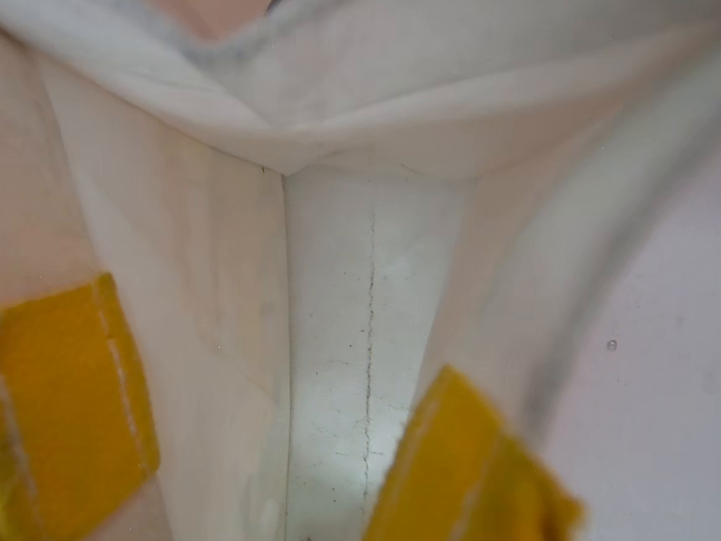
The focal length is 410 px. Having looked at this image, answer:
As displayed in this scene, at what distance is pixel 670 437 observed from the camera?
268mm

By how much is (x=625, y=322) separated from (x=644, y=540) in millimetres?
116

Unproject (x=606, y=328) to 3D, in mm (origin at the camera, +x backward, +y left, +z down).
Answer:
(-271, -131, 32)

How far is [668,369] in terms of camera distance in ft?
0.882

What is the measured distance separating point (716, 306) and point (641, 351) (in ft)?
0.125

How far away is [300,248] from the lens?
283mm

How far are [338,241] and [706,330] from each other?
19.9 cm

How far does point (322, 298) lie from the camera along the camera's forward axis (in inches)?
11.13

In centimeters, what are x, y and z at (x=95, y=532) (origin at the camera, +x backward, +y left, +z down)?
(-6.7, 5.1, 4.7)

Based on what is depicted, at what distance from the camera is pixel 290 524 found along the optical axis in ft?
0.933

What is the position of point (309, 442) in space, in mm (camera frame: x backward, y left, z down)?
(-283, 37, 113)

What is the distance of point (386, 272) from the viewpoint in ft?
0.918

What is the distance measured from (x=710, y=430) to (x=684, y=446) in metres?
0.014

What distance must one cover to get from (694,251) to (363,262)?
0.169m

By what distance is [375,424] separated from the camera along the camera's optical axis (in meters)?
0.280

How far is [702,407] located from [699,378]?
15 mm

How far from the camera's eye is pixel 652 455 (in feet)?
0.882

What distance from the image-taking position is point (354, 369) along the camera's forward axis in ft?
0.922
